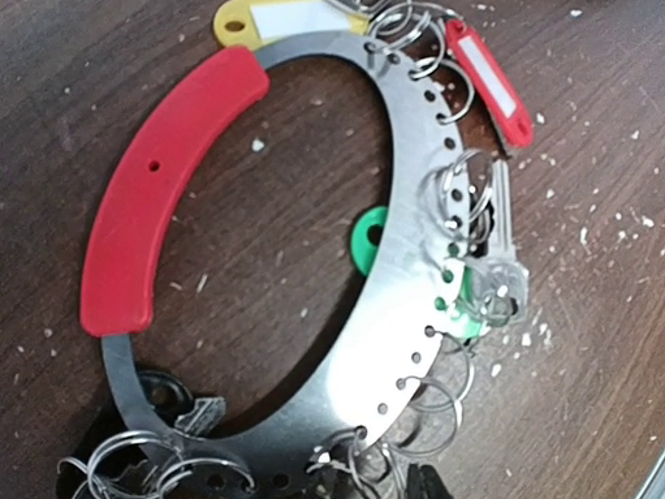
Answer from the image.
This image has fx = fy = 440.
> The surface at (341, 227) or the surface at (601, 262): which one is nearer the camera? Format: JSON
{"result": "surface at (341, 227)"}
> What's the depth of the surface at (571, 292) in this frame? Use cm. Format: JSON
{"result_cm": 13.6}
> What's the straight distance from the surface at (588, 300) over to the surface at (207, 55)? Use cm. Format: JSON
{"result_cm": 15.0}
> How distant is the surface at (571, 292) from the surface at (625, 441)? Use cm. Format: JSON
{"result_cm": 7.0}
> quick check: the surface at (202, 35) or the surface at (588, 300) closer to cam? Format: JSON
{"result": "surface at (202, 35)"}
